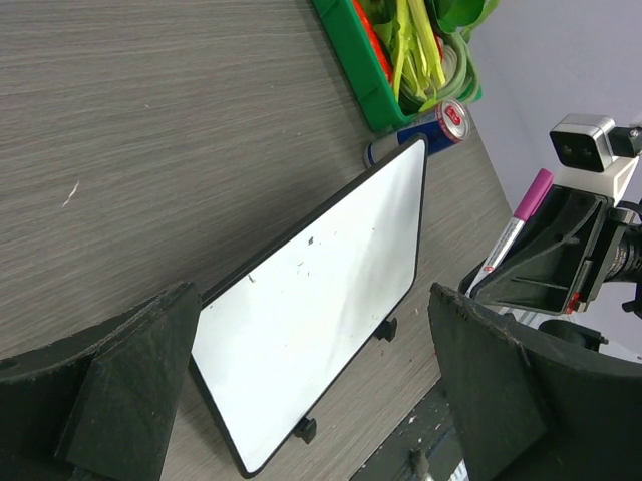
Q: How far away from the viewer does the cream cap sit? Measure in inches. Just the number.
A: can't see any cream cap
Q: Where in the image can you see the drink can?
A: [441, 125]
